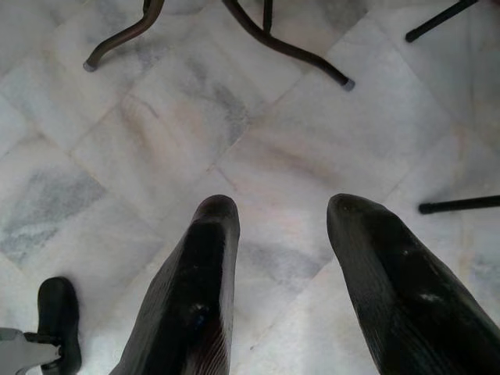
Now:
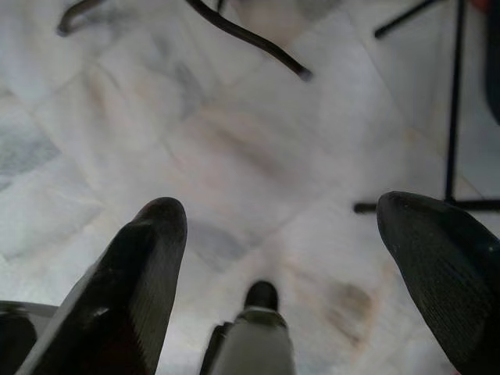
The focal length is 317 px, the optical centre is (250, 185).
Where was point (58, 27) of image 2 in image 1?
[87, 63]
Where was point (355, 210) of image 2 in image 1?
[421, 211]
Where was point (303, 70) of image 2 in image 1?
[347, 80]
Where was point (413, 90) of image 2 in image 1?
[450, 87]
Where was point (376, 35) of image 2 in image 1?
[407, 38]
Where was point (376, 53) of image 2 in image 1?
[409, 56]
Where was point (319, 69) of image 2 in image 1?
[358, 77]
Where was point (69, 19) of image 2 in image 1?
[100, 54]
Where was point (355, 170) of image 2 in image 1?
[413, 172]
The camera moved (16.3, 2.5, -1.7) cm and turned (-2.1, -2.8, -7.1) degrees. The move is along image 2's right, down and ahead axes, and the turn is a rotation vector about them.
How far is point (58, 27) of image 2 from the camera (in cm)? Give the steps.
In image 1: (87, 63)
Lens distortion: small
With the camera's turn undone = (87, 63) rotated by (2.1, 2.8, 7.1) degrees = (120, 34)
Disparity in x = 120 - 58 = 62 px
Pixels from centre = 120 - 250 = -130 px
Depth = (focal length * move right - pixels from centre * move ahead) / disparity = (317 * 16.3 - (-130) * (-1.7)) / 62 = (5167.1 - 221) / 62 = 4946.1 / 62 = 79.8 cm
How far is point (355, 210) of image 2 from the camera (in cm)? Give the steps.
In image 1: (421, 211)
Lens distortion: small
With the camera's turn undone = (421, 211) rotated by (2.1, 2.8, 7.1) degrees = (437, 222)
Disparity in x = 437 - 355 = 82 px
Pixels from centre = 437 - 250 = 187 px
Depth = (focal length * move right - pixels from centre * move ahead) / disparity = (317 * 16.3 - 187 * (-1.7)) / 82 = (5167.1 - (-317.9)) / 82 = 5485 / 82 = 66.9 cm
